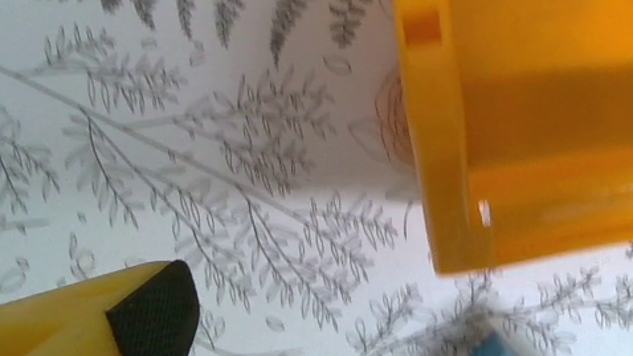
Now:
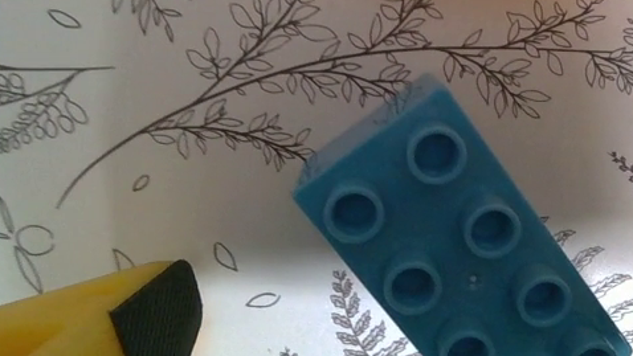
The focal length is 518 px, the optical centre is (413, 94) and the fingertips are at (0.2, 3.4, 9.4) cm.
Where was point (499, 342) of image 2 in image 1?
out of view
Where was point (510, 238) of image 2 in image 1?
out of view
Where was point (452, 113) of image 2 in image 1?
out of view
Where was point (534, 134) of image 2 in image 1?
out of view
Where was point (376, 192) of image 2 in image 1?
out of view
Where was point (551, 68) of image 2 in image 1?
[573, 319]
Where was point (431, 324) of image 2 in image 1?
out of view
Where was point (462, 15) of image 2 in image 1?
[510, 291]
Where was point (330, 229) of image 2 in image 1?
out of view
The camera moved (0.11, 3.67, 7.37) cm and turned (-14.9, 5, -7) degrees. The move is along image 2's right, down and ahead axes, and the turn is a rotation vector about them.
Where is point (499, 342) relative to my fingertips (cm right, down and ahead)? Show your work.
In image 1: out of view, so can't triangulate
Depth by eye ≈ 9.3 cm
Right of the camera = (x - centre x) * depth / focal length = (499 - 413) * 9.3 / 518 = 1.5 cm
Down from the camera = (y - centre y) * depth / focal length = (342 - 94) * 9.3 / 518 = 4.5 cm
Offset = (right, down, depth) - fingertips = (1.5, 4.5, 9.3) - (0.2, 3.4, 9.4) = (1.3, 1.1, -0.1) cm
If I closed now, would that point be between the fingertips? yes
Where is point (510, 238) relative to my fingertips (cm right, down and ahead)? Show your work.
In image 1: out of view, so can't triangulate
Depth by eye ≈ 8.5 cm
Right of the camera = (x - centre x) * depth / focal length = (510 - 413) * 8.5 / 518 = 1.6 cm
Down from the camera = (y - centre y) * depth / focal length = (238 - 94) * 8.5 / 518 = 2.4 cm
Offset = (right, down, depth) - fingertips = (1.6, 2.4, 8.5) - (0.2, 3.4, 9.4) = (1.4, -1.0, -0.9) cm
If I closed now, would that point be between the fingertips? maybe
